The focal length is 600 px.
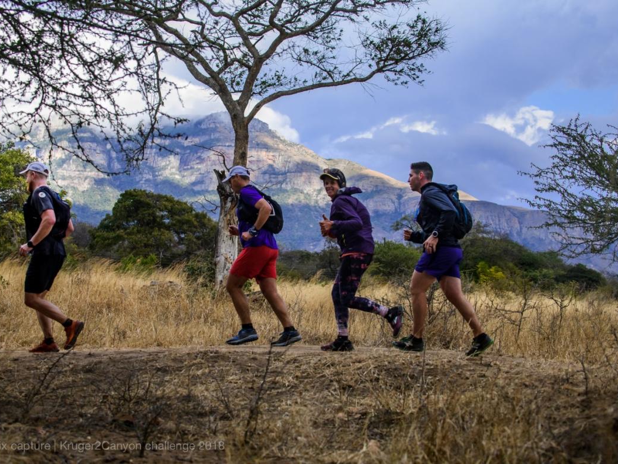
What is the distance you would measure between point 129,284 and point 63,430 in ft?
27.3

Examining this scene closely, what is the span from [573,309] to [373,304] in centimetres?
660

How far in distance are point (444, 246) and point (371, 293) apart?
831 cm

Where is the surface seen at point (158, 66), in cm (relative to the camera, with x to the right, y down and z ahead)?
(-123, -135, 492)

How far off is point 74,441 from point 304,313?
654cm

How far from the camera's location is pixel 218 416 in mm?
4086

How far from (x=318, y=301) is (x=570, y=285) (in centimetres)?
803

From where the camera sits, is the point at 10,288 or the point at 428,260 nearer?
the point at 428,260

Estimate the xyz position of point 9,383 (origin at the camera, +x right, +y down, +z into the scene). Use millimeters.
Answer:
(-2328, 1174, 4674)

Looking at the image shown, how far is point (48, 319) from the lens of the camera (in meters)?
6.71

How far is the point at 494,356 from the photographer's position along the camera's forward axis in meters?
6.03

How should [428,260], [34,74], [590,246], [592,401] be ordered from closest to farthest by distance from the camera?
[592,401]
[34,74]
[428,260]
[590,246]

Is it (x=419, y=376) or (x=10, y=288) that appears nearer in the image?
(x=419, y=376)

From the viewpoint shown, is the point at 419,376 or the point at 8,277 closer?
the point at 419,376

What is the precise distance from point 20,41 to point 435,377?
13.4 ft

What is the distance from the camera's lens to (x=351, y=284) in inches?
251

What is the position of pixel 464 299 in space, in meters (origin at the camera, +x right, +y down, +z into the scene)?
(1.50, 0.65, 5.85)

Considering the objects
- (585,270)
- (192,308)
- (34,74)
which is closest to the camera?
(34,74)

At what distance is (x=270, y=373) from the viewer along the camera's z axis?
5094 mm

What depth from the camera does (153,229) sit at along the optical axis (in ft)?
137

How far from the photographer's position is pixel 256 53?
44.3ft

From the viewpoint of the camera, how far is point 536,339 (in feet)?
25.6

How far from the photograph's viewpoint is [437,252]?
583cm
